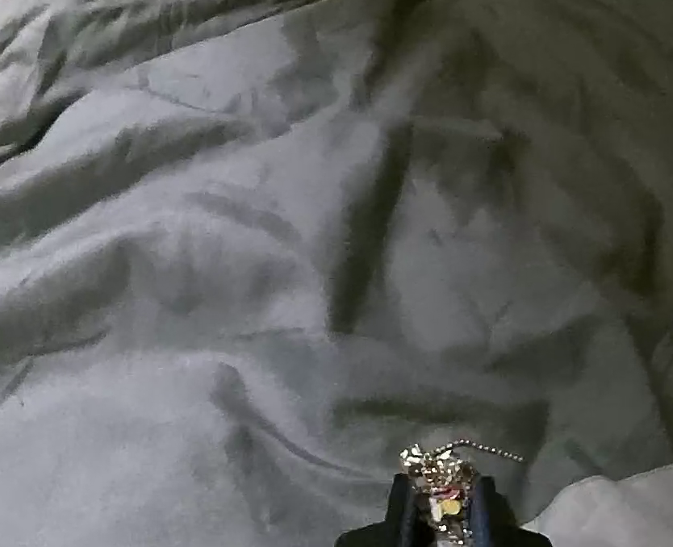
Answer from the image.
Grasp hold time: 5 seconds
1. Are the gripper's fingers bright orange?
No, the gripper's fingers are dark, close to black.
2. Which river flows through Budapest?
The Danube flows through Budapest.
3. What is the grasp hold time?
The grasp hold time is 5 seconds.
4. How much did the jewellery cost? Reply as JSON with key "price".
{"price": "can't tell from the photo"}
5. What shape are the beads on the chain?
The beads on the chain look small and round.
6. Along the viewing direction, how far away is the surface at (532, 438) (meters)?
0.124
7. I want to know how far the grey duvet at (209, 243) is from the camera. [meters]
0.134
